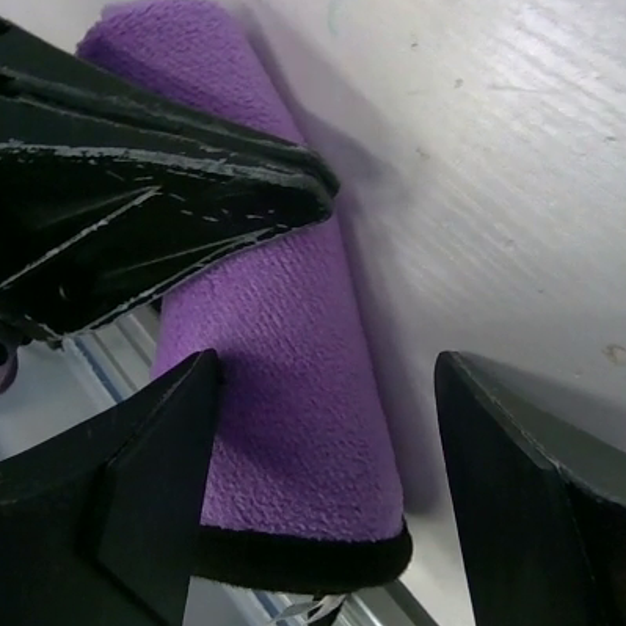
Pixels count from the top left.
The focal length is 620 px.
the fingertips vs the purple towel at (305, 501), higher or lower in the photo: higher
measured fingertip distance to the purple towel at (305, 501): 3.2 centimeters
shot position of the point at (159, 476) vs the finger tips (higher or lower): lower
